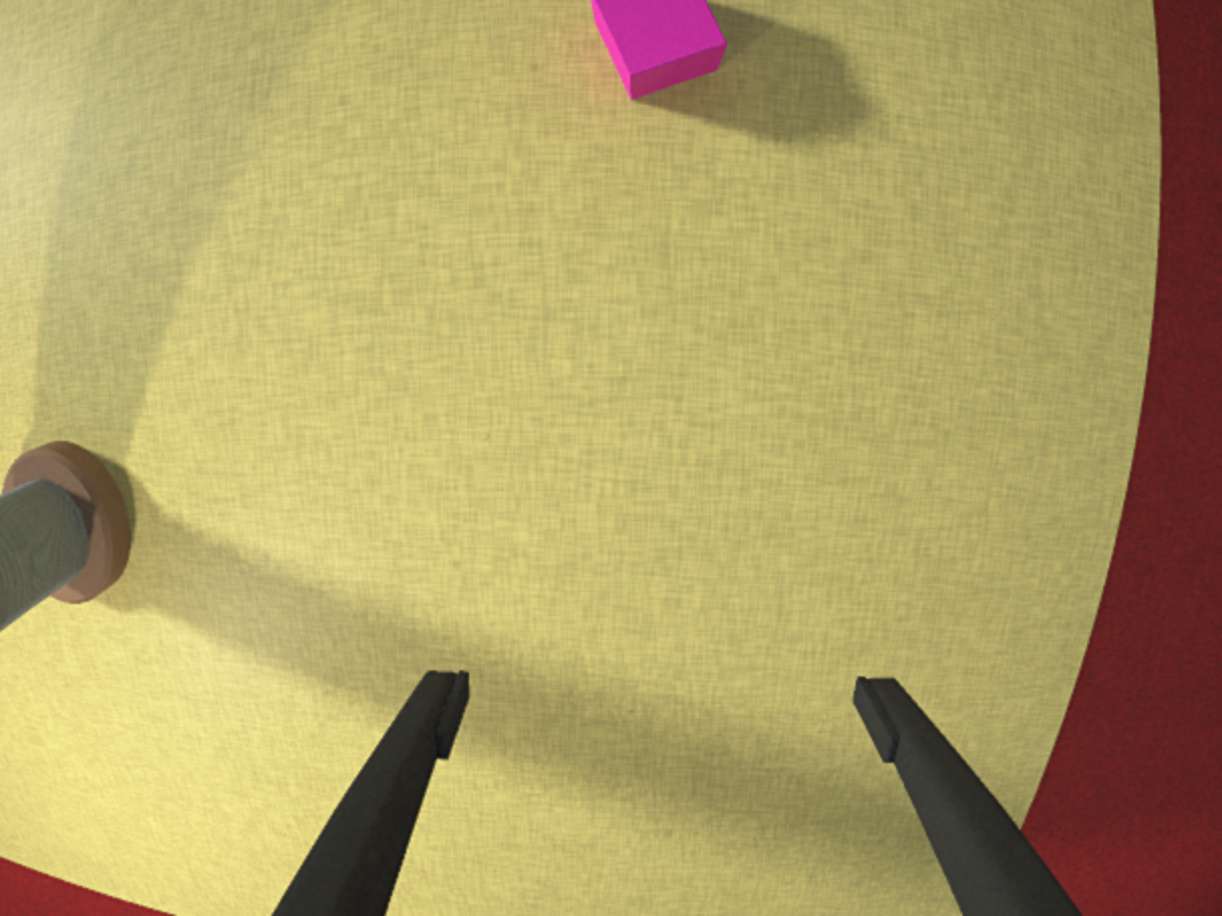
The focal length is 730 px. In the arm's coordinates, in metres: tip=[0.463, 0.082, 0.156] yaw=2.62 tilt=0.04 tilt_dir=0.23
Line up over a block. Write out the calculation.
Block: at (659, 41)
Going straight down, the gripper lands at: (651, 446)
Error right in the image ≈ -0.001 m
Error up in the image ≈ 0.160 m
Image right, in the arm's axes = (cos(yaw), sin(yaw)) = (cos(2.62), sin(2.62)) = (-0.867, 0.498)
Image up, in the arm's axes = (-sin(yaw), cos(yaw)) = (-0.498, -0.867)
Move = error right * image right + error up * image up = -0.001 * (-0.867, 0.498) + 0.160 * (-0.498, -0.867) = (-0.079, -0.139) m
Goal = tip + move = (0.463, 0.082) + (-0.079, -0.139) = (0.384, -0.057) m
Distance to move = sqrt((-0.079)^2 + (-0.139)^2) = 0.160 m
Lined up already (within 0.02 m)? 0.160 >= 0.02, so no
